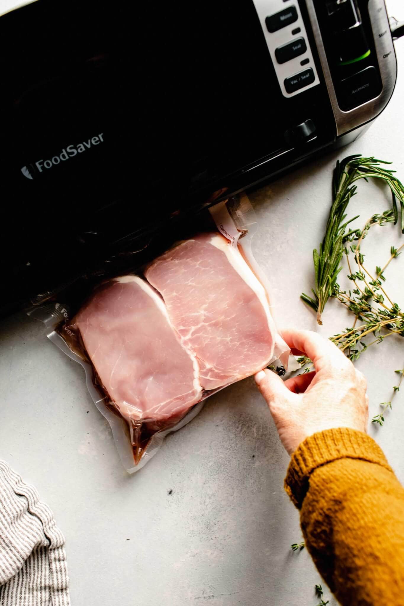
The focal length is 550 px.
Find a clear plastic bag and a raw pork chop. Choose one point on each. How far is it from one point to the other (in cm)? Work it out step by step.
Clear plastic bag: at (173, 332), depth ≈ 56.2 cm
Raw pork chop: at (215, 307), depth ≈ 56.2 cm
Offset in the image plane ≈ 5.1 cm
Depth offset = 56.2 - 56.2 = 0.0 cm
Total distance = √(offset in the image plane² + depth offset²) = √(5.1² + 0.0²) = 5.1 cm
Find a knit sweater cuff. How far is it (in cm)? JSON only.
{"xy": [326, 455], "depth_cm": 46.5}
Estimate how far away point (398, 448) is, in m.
0.60
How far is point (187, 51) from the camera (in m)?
0.48
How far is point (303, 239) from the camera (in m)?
0.60
